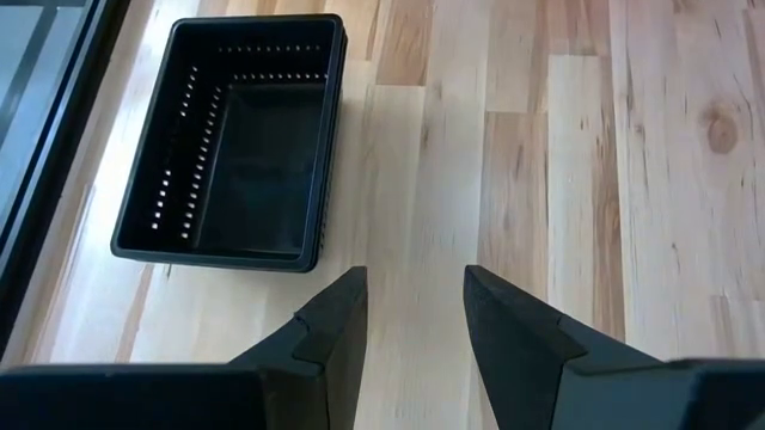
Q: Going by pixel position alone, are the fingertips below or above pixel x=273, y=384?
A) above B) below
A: A
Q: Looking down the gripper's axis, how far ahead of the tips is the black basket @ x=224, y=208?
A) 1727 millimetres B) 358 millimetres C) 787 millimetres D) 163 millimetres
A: D
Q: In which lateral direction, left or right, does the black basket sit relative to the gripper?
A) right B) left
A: B
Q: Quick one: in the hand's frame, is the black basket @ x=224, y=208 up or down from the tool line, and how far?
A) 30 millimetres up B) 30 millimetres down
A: B
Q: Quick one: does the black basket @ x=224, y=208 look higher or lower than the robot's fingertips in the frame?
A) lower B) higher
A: B
